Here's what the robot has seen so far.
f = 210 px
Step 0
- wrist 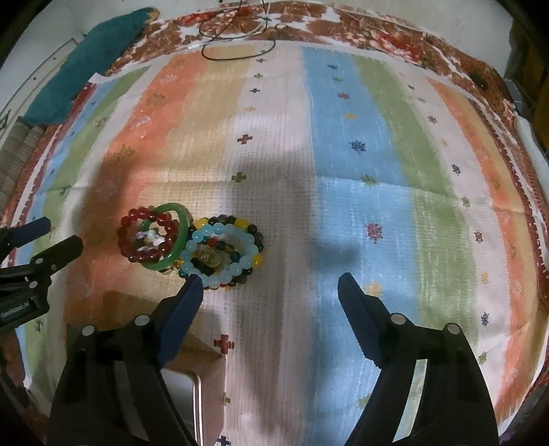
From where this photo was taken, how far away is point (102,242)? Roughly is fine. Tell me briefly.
Point (102,242) sits about 19 cm away.
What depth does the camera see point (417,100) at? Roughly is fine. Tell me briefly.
Roughly 29 cm.
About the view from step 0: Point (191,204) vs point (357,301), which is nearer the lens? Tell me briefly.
Point (357,301), I think.
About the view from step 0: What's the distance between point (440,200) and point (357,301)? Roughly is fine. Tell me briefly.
I get 22 cm.
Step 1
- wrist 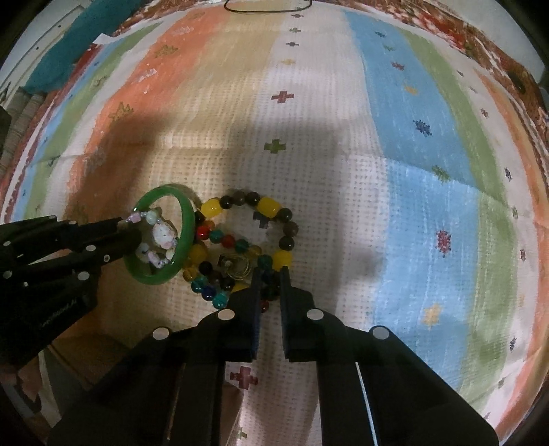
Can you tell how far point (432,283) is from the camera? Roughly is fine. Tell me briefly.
12 cm from the camera.
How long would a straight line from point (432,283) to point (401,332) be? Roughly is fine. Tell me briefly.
Estimated: 4 cm.
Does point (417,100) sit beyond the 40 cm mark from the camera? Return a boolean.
False
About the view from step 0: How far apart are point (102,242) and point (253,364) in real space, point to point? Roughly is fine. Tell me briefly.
Approximately 22 cm.
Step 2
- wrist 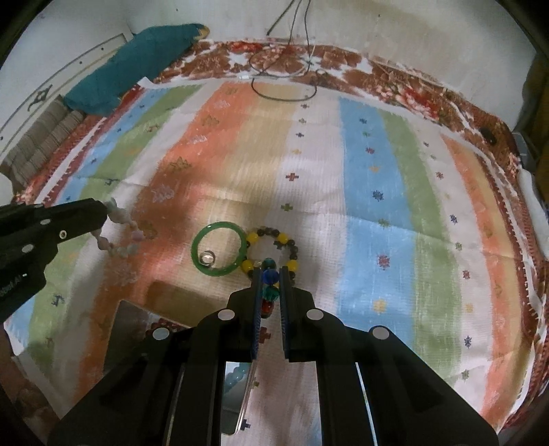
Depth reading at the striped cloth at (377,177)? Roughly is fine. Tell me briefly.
It's roughly 33 cm from the lens.
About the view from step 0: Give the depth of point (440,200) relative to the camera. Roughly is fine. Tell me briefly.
Around 21 cm.
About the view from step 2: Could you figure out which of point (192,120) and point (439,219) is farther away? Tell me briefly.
Point (192,120) is the farther one.
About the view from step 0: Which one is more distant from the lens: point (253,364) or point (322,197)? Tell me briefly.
Point (322,197) is further away.
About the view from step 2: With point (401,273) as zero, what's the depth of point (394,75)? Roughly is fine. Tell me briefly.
That's about 29 cm.
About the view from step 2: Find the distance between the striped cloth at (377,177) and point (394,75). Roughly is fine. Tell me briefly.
58 cm
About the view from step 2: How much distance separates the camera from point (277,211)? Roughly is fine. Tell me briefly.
Somewhere near 28 cm.
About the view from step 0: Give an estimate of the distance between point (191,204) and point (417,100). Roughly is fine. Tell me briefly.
About 45 cm apart.
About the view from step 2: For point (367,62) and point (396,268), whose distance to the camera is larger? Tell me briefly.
Looks like point (367,62).
